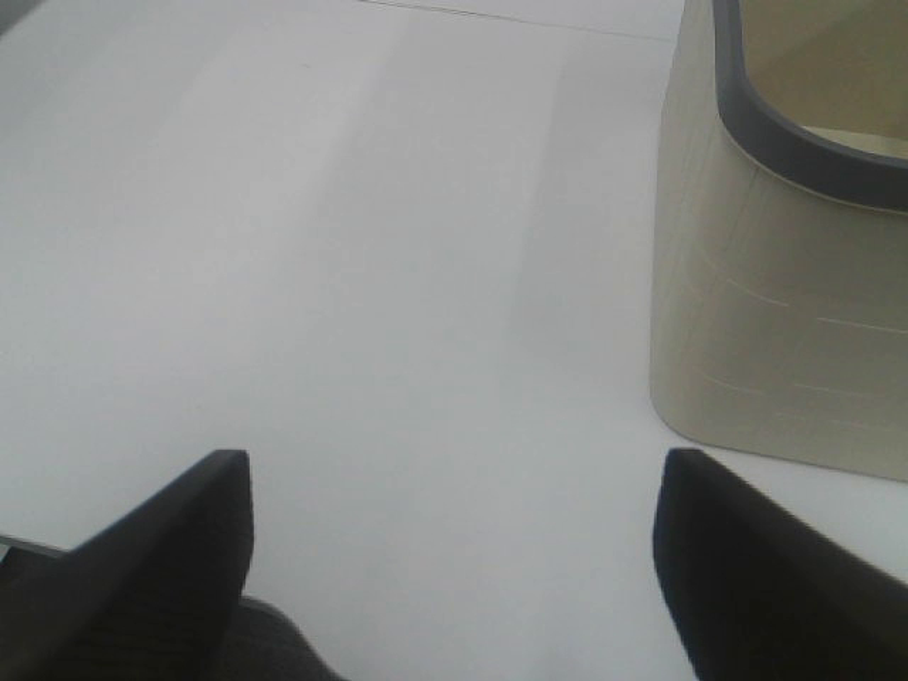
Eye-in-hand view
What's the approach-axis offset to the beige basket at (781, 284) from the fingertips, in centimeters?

About 16.0 centimeters.

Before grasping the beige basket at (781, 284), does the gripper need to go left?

Nope.

